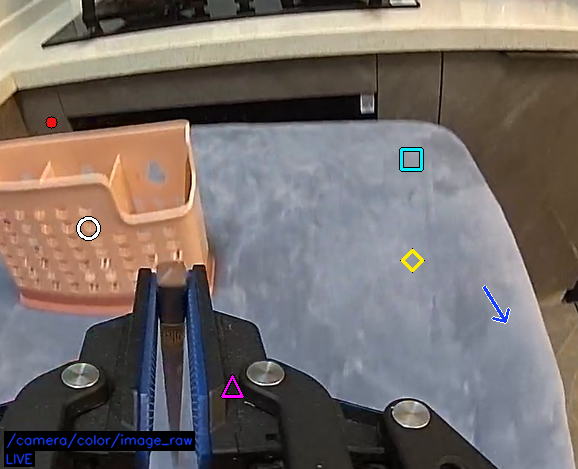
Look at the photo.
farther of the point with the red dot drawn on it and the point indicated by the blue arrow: The point with the red dot drawn on it.
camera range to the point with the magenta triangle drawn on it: 3.1 inches.
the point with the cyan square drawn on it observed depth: 21.1 inches.
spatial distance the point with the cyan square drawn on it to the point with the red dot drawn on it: 27.1 inches.
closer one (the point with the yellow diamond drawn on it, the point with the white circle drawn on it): The point with the white circle drawn on it.
